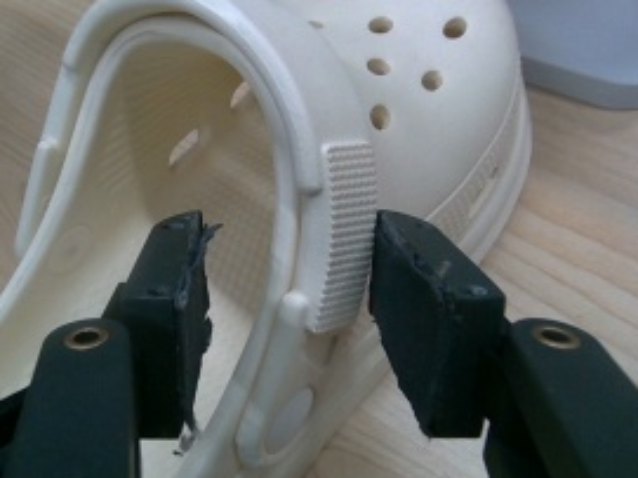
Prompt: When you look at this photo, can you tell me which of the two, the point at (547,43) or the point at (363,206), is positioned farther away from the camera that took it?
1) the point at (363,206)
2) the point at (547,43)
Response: 2

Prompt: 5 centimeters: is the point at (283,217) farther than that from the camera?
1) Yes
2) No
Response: 1

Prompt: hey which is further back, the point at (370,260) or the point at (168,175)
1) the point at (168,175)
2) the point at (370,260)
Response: 1

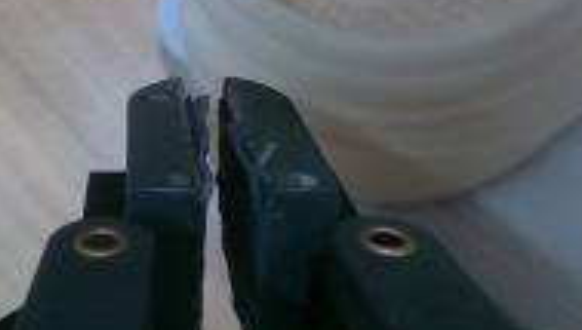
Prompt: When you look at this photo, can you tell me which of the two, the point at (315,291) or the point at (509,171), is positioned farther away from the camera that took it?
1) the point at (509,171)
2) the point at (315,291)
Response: 1

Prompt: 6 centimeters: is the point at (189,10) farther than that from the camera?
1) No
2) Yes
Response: 2

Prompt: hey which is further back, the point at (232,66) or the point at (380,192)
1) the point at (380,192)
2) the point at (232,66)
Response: 1

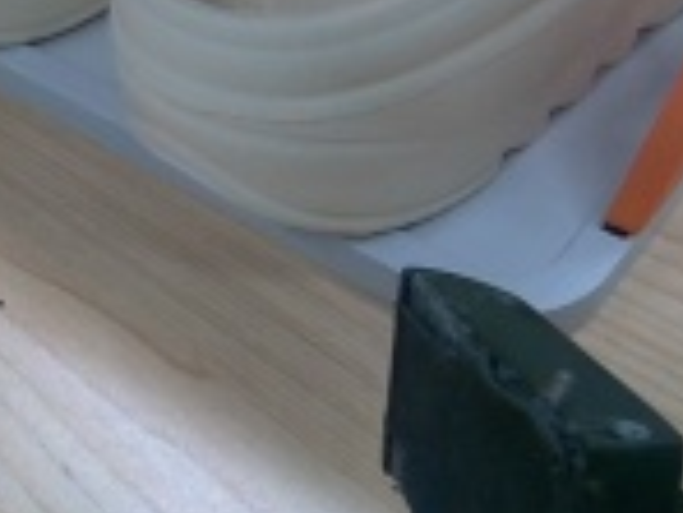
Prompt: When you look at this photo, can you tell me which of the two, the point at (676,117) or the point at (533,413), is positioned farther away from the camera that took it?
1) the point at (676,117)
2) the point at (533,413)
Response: 1

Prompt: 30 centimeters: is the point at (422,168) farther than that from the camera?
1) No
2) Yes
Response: 1

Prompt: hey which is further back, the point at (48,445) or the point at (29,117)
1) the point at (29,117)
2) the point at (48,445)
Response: 1

